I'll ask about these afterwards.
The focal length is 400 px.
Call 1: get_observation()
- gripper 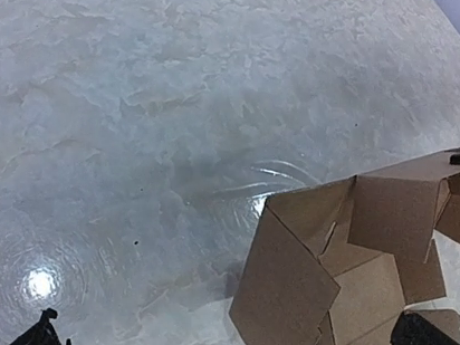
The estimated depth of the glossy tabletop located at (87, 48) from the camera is thirteen inches.
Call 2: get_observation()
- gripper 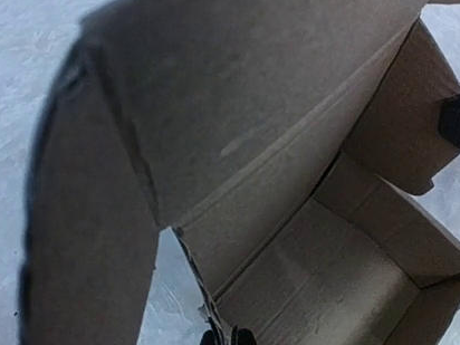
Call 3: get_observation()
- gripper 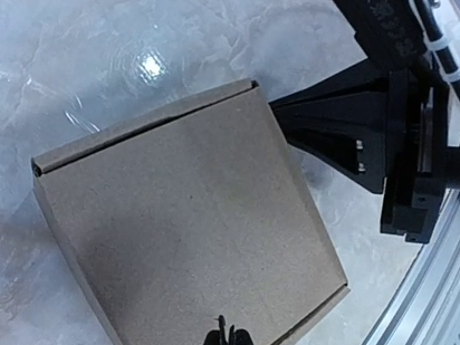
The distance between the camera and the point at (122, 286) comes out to five inches.
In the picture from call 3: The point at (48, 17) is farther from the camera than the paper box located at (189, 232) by two inches.
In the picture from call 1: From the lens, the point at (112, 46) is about thirteen inches away.
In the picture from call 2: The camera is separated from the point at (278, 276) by nine inches.
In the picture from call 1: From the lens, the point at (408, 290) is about twelve inches away.
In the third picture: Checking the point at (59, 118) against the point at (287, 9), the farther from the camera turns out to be the point at (287, 9).
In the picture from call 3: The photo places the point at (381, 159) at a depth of seven inches.
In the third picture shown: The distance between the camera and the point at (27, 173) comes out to seven inches.
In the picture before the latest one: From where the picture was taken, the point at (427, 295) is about eight inches away.
